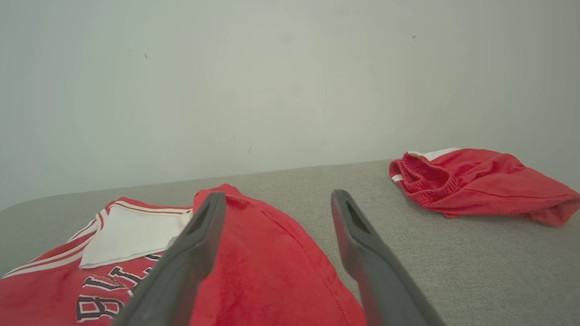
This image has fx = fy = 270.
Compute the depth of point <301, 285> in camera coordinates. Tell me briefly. Looks like 23.4cm.
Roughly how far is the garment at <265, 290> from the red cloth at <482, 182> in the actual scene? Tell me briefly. 27.0cm or so.
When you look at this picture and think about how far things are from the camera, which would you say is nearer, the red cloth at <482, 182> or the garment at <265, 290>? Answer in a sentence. The garment is closer.
